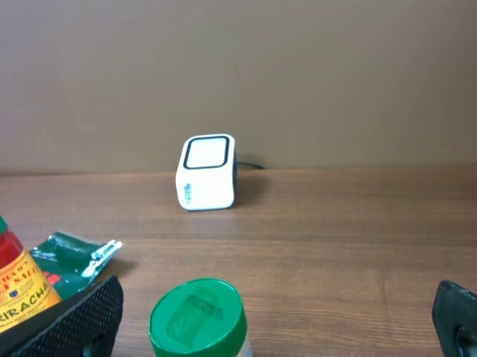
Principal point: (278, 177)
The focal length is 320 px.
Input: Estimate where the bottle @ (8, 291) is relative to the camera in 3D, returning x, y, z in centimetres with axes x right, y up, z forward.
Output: (-19.2, -8.1, 22.7)
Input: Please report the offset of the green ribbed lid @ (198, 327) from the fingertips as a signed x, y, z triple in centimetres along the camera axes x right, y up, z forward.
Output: (-5.2, -6.4, 11.6)
